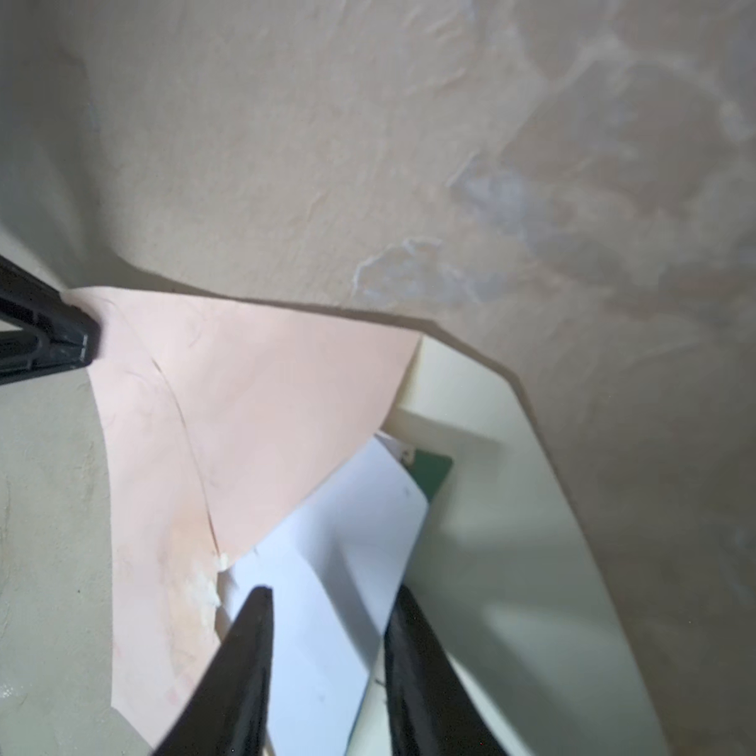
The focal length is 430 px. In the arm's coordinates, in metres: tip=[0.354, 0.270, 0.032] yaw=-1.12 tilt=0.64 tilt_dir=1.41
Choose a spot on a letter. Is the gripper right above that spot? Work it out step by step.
Letter: at (339, 544)
Going straight down, the gripper lands at: (338, 600)
Error right in the picture ≈ 0.000 m
Error up in the picture ≈ 0.013 m
Picture right, in the arm's axes = (cos(yaw), sin(yaw)) = (cos(-1.12), sin(-1.12)) = (0.436, -0.900)
Picture up, in the arm's axes = (-sin(yaw), cos(yaw)) = (0.900, 0.436)
Move = error right × picture right + error up × picture up = 0.000 × (0.436, -0.900) + 0.013 × (0.900, 0.436) = (0.012, 0.006) m
Goal = tip + move = (0.354, 0.270) + (0.012, 0.006) = (0.366, 0.276) m
Distance to move = √(0.012² + 0.006²) = 0.013 m
Lined up (within 0.02 m)? 0.013 < 0.02, so yes
